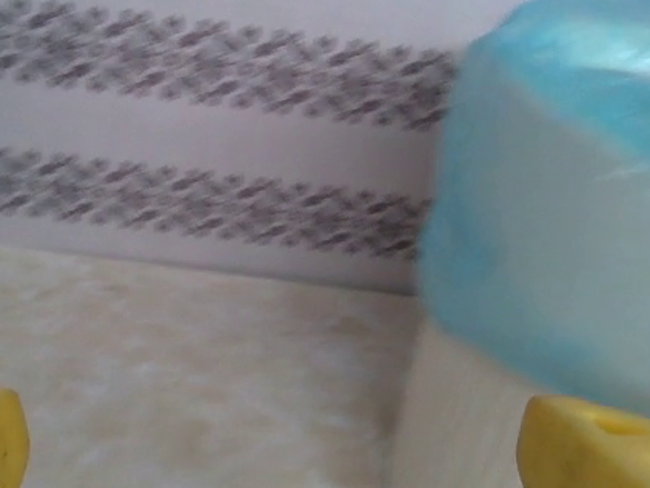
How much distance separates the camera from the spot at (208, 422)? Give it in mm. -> 441 mm.
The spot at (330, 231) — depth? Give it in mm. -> 571 mm.
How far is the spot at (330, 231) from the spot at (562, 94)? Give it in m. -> Best guess: 0.361 m.
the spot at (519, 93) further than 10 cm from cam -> yes
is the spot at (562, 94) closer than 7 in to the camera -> no
